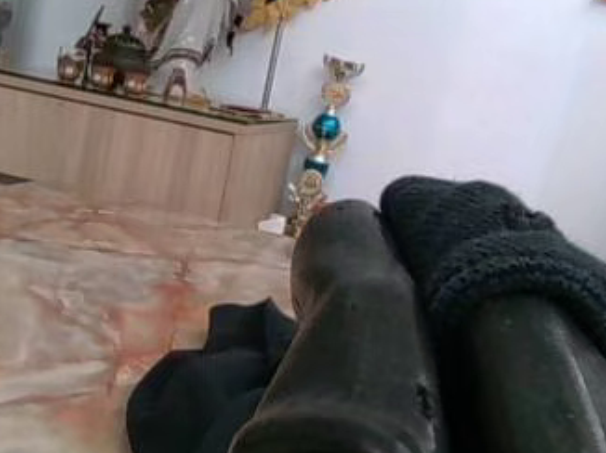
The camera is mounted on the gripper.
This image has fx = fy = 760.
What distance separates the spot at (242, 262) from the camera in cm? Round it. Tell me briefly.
I'd estimate 91 centimetres.
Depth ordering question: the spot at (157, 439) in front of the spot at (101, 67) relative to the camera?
Yes.
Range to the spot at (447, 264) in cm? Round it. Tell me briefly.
It's 8 centimetres away.
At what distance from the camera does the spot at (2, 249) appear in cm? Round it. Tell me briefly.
Approximately 74 centimetres.
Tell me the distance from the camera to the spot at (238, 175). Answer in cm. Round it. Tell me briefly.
Maybe 125 centimetres.
